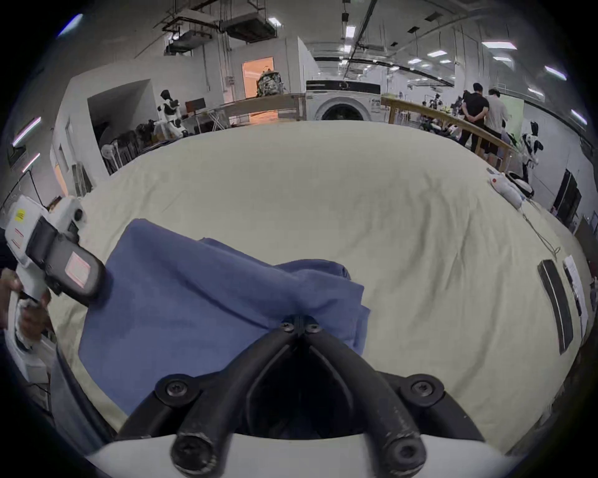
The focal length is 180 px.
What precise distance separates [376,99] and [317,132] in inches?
39.41

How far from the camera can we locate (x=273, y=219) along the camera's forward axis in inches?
7.92

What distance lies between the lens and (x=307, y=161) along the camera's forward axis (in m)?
0.319

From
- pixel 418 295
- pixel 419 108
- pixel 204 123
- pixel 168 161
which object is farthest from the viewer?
pixel 204 123

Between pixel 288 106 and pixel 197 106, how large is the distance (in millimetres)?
4777

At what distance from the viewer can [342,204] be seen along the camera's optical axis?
212 millimetres

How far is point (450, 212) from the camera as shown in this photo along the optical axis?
19.1 centimetres

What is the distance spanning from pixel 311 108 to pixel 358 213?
54.39 inches

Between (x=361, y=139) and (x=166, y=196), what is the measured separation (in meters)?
0.521

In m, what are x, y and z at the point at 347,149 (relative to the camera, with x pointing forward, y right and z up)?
(0.373, 0.114, 0.212)

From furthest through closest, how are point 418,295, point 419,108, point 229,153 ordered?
point 419,108 → point 229,153 → point 418,295

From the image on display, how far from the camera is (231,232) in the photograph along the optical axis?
19.1 cm

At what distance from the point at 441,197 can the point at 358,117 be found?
1.327m

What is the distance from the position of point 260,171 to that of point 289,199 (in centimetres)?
11.3

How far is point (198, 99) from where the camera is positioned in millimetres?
3665

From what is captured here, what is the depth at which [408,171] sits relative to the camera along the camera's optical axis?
0.281 meters

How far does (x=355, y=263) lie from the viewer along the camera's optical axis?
5.98 inches

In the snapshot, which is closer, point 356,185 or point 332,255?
point 332,255

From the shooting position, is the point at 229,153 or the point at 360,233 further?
the point at 229,153

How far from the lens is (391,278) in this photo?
140 millimetres

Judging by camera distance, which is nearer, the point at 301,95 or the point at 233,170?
the point at 233,170

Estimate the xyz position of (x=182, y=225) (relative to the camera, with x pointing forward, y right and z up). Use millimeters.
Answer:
(208, -159, 18)

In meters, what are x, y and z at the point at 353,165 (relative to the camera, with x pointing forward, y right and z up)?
(0.299, 0.101, 0.135)
